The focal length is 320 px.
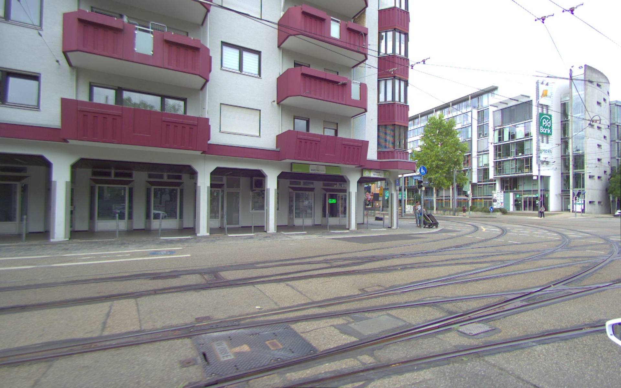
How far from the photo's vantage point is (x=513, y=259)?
803 centimetres

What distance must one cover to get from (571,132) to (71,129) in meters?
71.6

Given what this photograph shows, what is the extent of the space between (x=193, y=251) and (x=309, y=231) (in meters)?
6.88

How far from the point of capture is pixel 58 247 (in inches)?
390

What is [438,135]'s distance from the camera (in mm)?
48422

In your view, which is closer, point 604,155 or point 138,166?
point 138,166

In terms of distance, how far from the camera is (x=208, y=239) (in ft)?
39.9

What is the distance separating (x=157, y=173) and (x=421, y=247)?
657 inches

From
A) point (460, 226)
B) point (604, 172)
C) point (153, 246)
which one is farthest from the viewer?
point (604, 172)

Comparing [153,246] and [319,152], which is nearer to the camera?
[153,246]

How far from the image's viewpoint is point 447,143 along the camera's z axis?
4757 centimetres

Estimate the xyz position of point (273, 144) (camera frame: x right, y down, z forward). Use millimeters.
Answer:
(-1946, -2458, 15680)

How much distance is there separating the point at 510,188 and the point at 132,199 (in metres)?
69.0

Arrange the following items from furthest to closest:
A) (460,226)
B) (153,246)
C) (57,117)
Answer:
(460,226), (57,117), (153,246)

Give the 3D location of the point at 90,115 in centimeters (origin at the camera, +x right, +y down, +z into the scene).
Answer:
(-755, -262, 1082)

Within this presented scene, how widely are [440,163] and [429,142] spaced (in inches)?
141

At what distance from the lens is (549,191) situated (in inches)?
2344

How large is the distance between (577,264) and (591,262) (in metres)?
0.56

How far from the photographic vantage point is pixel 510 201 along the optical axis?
211 feet

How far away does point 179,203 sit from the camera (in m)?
17.1

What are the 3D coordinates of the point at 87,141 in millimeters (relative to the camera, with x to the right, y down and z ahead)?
(-8442, -1968, 11944)

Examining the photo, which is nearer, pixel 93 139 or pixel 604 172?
pixel 93 139

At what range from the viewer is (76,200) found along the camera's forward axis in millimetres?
14938
